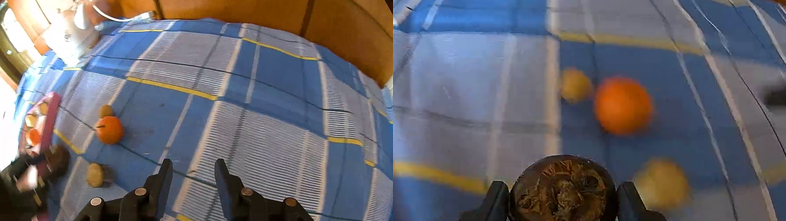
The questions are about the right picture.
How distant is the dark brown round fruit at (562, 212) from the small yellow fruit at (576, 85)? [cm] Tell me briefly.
Roughly 12 cm.
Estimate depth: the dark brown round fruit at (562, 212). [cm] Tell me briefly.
About 10 cm from the camera.
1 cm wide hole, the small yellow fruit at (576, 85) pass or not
no
